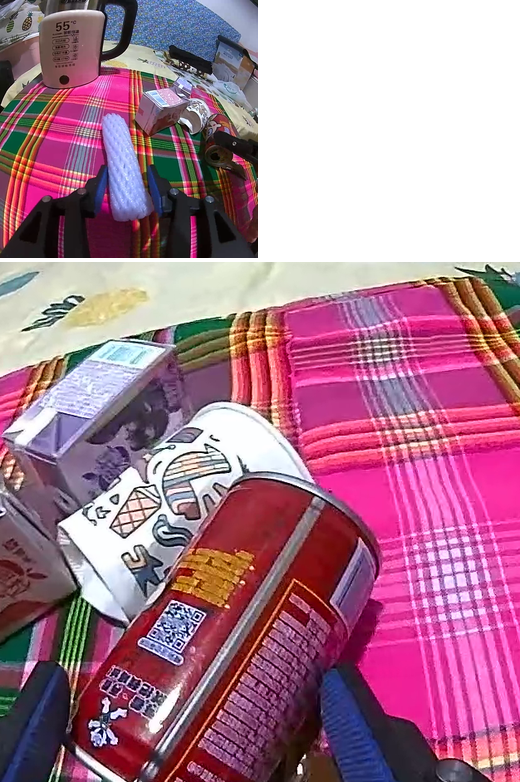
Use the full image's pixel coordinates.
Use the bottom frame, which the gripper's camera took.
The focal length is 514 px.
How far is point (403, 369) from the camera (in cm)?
21.8
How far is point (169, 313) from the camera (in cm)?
51.5
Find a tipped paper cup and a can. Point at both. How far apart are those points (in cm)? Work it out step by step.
Tipped paper cup: pixel (170, 504), depth ≈ 16.4 cm
Can: pixel (233, 653), depth ≈ 10.8 cm
Offset in the image plane ≈ 4.0 cm
Depth offset = 16.4 − 10.8 = 5.6 cm
Straight-line distance = √(offset in the image plane² + depth offset²) = √(4.0² + 5.6²) = 6.9 cm
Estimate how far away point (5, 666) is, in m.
0.186
